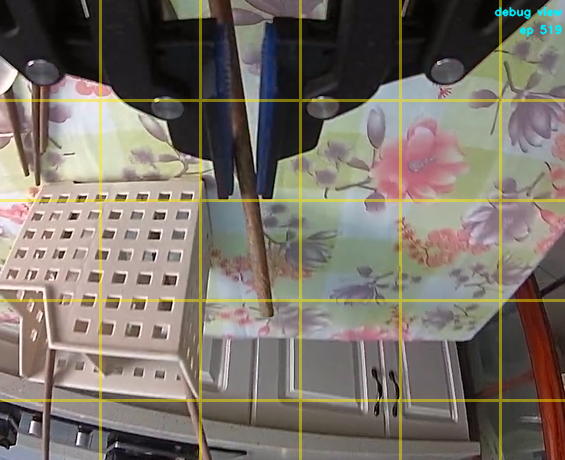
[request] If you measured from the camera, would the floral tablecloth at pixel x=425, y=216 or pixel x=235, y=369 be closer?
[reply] The floral tablecloth at pixel x=425, y=216
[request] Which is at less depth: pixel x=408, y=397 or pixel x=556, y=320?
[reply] Pixel x=408, y=397
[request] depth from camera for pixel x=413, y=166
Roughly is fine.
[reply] About 30 cm
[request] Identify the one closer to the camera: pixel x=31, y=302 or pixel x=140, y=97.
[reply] Pixel x=140, y=97
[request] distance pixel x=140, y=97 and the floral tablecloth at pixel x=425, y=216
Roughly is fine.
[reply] About 31 cm
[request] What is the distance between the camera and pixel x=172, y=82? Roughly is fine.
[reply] About 8 cm
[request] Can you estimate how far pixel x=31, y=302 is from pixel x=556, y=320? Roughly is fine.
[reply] About 275 cm
